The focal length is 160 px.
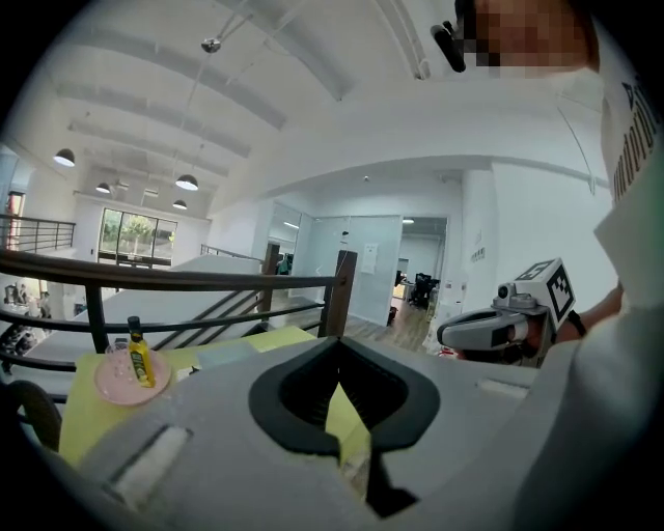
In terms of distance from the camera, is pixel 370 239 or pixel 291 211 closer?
pixel 370 239

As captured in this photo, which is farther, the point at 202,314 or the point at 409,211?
the point at 409,211

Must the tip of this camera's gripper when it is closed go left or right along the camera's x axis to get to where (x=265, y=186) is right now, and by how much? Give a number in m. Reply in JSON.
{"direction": "left", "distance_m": 1.244}

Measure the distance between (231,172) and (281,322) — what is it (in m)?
4.546

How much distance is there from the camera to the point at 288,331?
2.642 feet

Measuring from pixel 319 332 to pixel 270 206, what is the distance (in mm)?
2922

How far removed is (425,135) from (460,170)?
1.878 meters

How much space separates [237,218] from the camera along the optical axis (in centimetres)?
356.0

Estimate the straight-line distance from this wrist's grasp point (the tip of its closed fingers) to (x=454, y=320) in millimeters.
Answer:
145

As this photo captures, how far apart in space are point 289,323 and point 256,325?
2.314 ft

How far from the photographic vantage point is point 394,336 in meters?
2.633

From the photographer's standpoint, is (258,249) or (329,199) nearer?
(258,249)

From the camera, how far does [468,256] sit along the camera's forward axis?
1.758 meters

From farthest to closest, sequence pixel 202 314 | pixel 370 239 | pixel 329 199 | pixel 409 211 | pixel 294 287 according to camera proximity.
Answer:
pixel 329 199, pixel 370 239, pixel 409 211, pixel 202 314, pixel 294 287

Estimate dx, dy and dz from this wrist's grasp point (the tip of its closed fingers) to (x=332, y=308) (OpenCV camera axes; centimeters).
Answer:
(-3.0, 39.3, 135.8)

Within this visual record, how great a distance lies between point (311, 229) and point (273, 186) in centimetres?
213.9

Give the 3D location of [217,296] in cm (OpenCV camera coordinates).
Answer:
(-150.4, 43.5, 170.8)

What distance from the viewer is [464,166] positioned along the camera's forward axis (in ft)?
3.312

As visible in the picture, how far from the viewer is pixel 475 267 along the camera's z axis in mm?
1387

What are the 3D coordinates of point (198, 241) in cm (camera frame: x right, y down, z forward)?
(-536.6, -83.4, 500.4)

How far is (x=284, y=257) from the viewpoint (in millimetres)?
4991

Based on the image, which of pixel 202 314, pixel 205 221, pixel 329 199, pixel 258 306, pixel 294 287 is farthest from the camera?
pixel 205 221

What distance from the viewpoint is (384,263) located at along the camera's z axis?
10.672 feet

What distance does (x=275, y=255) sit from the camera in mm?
2308

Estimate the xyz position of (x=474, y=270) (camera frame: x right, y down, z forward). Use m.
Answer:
(1.561, 0.089, 1.406)

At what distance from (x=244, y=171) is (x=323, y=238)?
8.761 ft

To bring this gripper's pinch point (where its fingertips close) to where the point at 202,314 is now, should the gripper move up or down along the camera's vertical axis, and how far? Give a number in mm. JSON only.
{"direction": "down", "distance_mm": 582}
